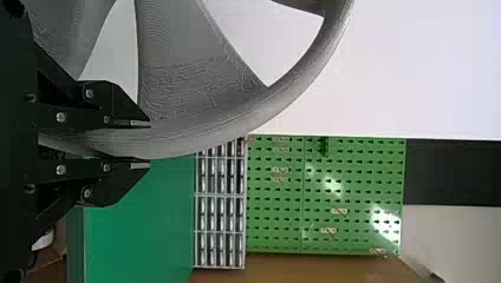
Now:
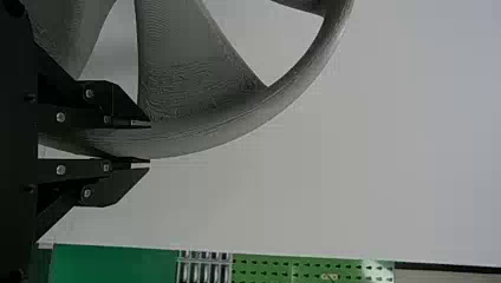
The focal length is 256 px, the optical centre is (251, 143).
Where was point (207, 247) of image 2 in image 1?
hidden
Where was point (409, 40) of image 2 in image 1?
out of view
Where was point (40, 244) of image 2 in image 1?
hidden
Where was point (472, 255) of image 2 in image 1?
[480, 130]
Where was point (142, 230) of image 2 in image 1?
hidden
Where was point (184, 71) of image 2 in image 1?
moved
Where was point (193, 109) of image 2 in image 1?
moved
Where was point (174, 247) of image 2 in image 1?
hidden
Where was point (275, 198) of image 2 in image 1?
hidden
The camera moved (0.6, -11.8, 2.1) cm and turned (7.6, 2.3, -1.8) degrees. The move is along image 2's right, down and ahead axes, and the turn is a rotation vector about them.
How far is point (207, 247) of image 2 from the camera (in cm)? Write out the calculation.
Same point in image 1: hidden, so can't triangulate
Estimated depth ≈ 35.4 cm
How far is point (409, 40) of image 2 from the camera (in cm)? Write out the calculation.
Same point in image 1: out of view, so can't triangulate
Estimated depth ≈ 38.6 cm
